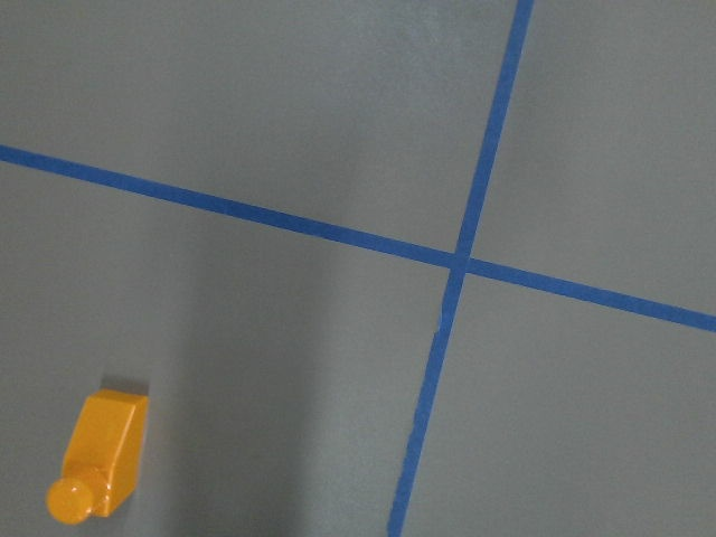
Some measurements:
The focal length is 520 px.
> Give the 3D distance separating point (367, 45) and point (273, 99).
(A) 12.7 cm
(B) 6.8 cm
(B)
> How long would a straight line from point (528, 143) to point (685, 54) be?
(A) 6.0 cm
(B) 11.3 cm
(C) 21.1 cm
(B)
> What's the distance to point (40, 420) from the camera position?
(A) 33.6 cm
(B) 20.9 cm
(A)
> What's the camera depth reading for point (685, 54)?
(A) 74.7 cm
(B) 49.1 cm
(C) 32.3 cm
(C)
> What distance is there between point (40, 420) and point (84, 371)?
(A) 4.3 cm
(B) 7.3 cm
(A)
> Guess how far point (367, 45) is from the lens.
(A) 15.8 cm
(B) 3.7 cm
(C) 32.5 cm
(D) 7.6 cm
(C)
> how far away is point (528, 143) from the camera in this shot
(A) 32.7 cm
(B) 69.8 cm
(A)
